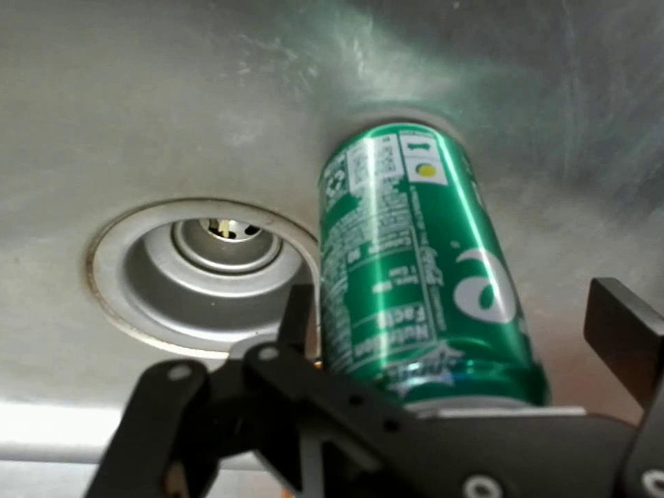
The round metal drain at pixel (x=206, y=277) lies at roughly 28.6 cm from the camera.
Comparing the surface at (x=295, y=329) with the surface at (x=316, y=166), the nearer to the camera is the surface at (x=295, y=329).
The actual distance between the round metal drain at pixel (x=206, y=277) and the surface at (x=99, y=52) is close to 15.2 cm.
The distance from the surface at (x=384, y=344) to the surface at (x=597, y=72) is 11.5 cm.
